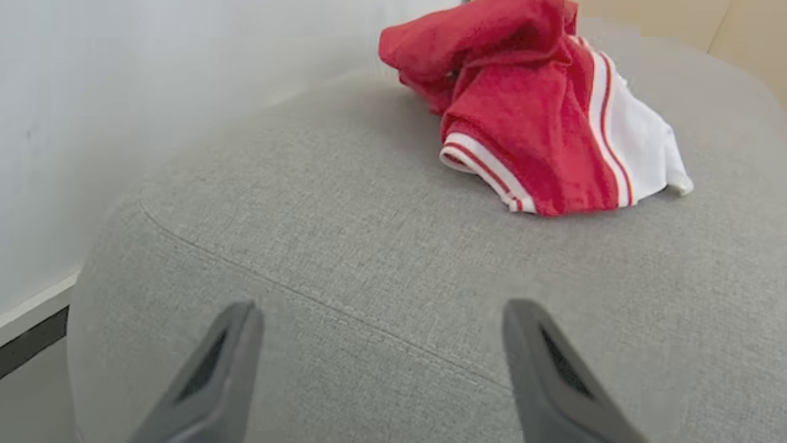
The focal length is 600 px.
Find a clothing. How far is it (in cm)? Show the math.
Pixel: (553, 131)
Edge pixels: (472, 2), (595, 209)
Span in pixels = sqrt((595 - 472)^2 + (209 - 2)^2) = 241 px
Real span ≈ 15.4 cm
Depth = focal length * real span / span in pixels = 600 * 15.4 / 241 = 38.3 cm
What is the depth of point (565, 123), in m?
0.38
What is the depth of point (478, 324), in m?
0.32
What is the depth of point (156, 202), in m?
0.38
